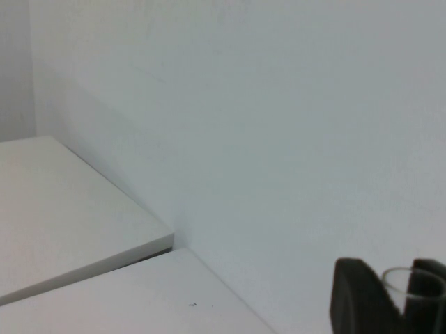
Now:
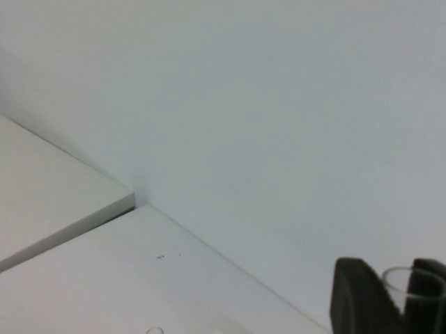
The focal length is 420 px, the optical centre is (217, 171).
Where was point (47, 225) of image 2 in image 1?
[86, 255]
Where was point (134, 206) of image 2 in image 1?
[171, 246]
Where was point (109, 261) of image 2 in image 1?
[142, 301]
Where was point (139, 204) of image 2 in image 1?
[177, 246]
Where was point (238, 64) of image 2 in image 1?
[302, 123]
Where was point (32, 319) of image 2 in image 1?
out of view
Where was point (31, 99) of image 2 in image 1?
[90, 129]
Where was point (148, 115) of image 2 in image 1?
[201, 160]
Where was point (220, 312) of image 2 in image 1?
out of view
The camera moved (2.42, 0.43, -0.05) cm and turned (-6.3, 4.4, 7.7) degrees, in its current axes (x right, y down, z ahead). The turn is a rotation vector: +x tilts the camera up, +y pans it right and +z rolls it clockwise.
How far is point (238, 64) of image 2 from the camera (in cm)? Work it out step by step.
Match in image 1: (302, 123)
Lens distortion: small
Without the rotation = (302, 123) rotated by (6.3, -4.4, -7.7) degrees = (260, 67)
Parallax in x = 260 − 238 = 22 px
Pixels from centre = 260 − 217 = 43 px
Depth = (focal length × move right − pixels from centre × move ahead) / parallax = (420 × 2.42 − 43 × (-0.05)) / 22 = (1016.4 − (-2.15)) / 22 = 1018.55 / 22 = 46.3 cm
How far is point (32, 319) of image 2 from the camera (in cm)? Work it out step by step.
Match in image 1: out of view, so can't triangulate
Depth ≈ 53.9 cm
